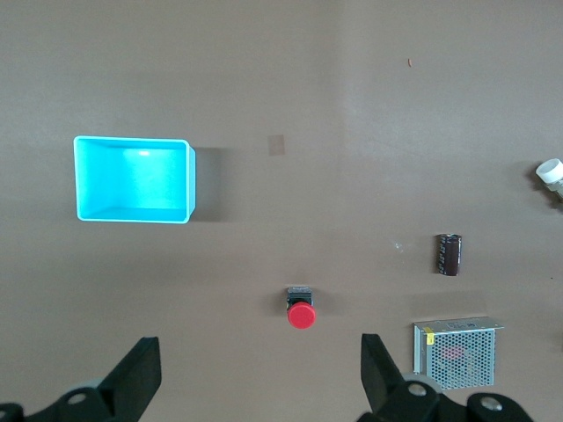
Scanning the photo from its right edge to its left, does the centre come after or before the cyan plastic bin @ (132, 179)?
Answer: before
In a left-to-right mirrored copy of this picture, which half holds the part of the cyan plastic bin @ (132, 179): right or left?
Answer: right
